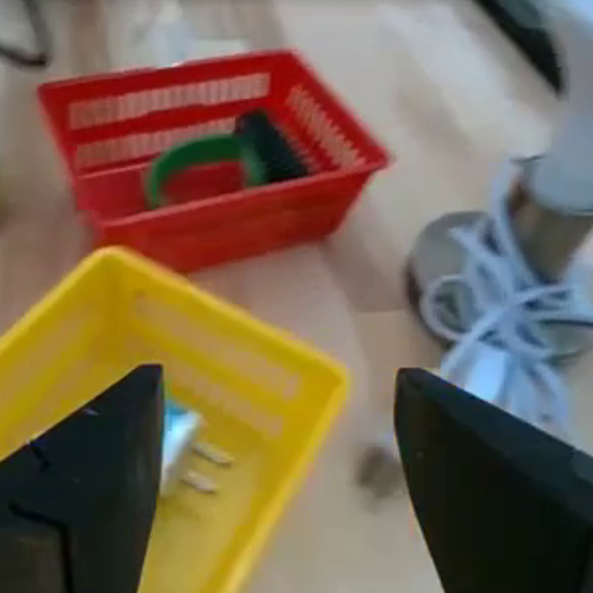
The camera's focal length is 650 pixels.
Query: What's the range from the camera to the red plastic basket located at column 121, row 113?
A. 170 mm
B. 355 mm
C. 81 mm
Result: B
Query: How long is the red plastic basket located at column 121, row 113?
A. 265 mm
B. 105 mm
C. 421 mm
D. 167 mm
Result: D
